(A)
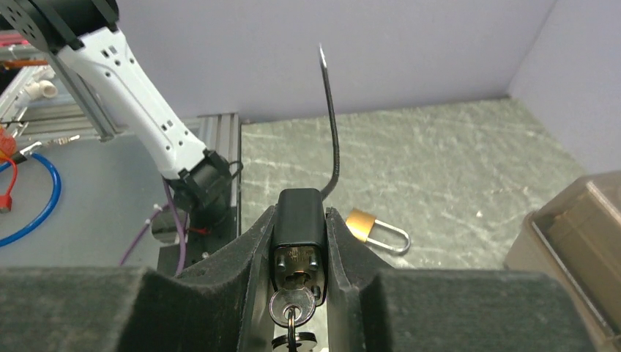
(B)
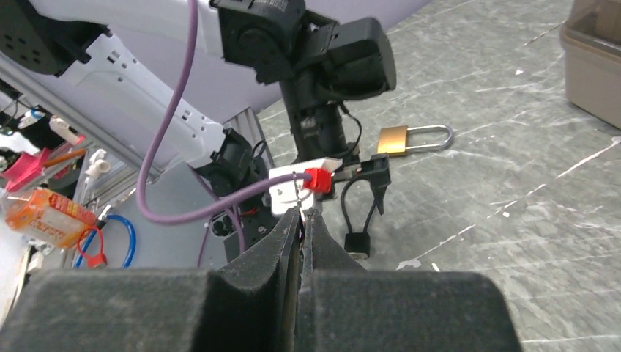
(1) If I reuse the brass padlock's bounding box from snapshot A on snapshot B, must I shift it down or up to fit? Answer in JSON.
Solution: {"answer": "up"}
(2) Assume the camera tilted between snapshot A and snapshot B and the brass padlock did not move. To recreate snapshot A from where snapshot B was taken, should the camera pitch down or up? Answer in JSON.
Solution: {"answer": "up"}
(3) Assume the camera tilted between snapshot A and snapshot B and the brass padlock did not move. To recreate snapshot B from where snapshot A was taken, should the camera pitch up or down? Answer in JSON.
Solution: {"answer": "down"}
